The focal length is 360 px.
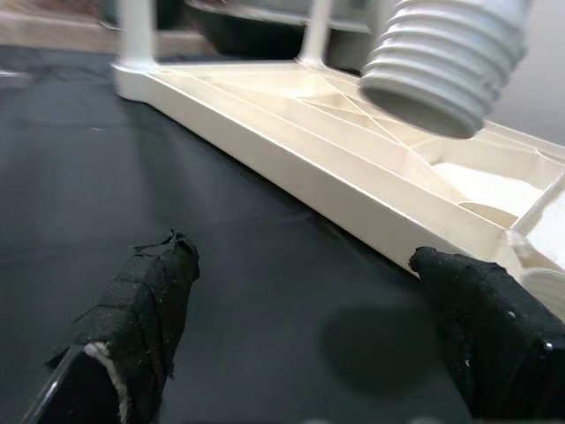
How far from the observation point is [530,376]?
0.061 meters

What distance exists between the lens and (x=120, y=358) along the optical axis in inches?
2.41

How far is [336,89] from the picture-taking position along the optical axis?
525mm

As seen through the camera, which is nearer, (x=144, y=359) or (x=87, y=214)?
(x=144, y=359)

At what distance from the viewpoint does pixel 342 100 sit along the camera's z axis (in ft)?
1.609

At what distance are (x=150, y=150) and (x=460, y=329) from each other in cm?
31.6

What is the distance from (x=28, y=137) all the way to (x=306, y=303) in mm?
290

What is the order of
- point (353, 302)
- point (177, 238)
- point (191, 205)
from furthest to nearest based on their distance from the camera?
point (191, 205), point (353, 302), point (177, 238)

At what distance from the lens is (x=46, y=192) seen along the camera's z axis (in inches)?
9.98

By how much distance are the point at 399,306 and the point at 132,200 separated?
20.0cm

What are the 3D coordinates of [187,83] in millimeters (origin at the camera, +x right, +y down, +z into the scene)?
(-122, -156, 440)

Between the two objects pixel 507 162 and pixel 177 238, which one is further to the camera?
pixel 507 162

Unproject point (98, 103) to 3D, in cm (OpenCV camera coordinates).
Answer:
(-21.8, -12.3, 41.2)

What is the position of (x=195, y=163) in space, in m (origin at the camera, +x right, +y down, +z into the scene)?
(-0.084, -0.043, 0.328)

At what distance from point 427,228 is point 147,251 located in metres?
0.192

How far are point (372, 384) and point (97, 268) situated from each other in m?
0.160

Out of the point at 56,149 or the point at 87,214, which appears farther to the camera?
the point at 56,149

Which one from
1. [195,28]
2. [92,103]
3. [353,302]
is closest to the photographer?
[353,302]

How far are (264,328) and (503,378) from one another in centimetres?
13.4

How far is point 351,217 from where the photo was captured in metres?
0.271

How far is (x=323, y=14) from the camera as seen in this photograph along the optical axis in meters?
0.608

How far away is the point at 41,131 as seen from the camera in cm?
33.1

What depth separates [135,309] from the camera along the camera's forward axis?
6.6 cm
